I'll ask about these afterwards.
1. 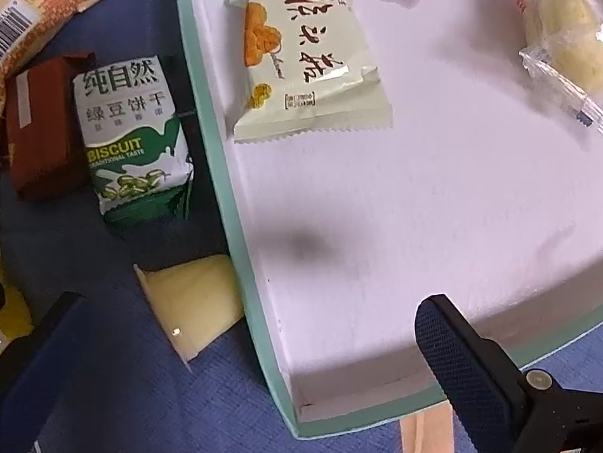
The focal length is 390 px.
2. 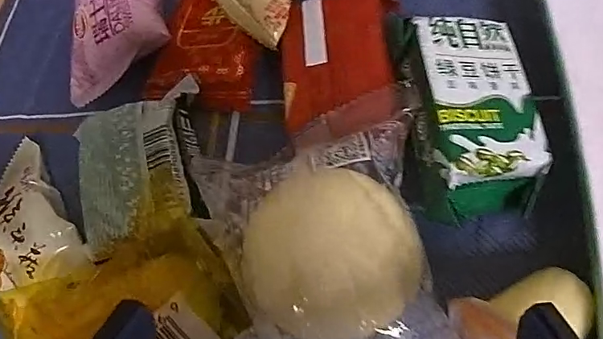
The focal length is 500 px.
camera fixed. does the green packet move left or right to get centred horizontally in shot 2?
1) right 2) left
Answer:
2) left
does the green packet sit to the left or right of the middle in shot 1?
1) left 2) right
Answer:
1) left
